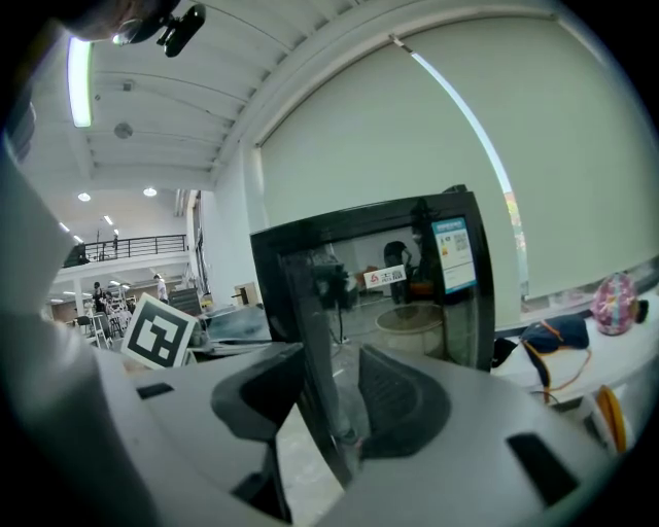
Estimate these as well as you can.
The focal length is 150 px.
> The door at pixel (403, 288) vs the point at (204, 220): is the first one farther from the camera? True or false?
false
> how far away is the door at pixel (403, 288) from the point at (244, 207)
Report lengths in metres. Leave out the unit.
1.621
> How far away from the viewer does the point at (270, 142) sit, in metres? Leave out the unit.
1.393
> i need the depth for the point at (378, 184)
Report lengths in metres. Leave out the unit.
0.821
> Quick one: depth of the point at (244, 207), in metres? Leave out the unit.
1.374
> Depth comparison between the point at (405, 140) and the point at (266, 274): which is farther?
point at (405, 140)
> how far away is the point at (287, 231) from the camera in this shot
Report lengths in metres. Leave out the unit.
0.214
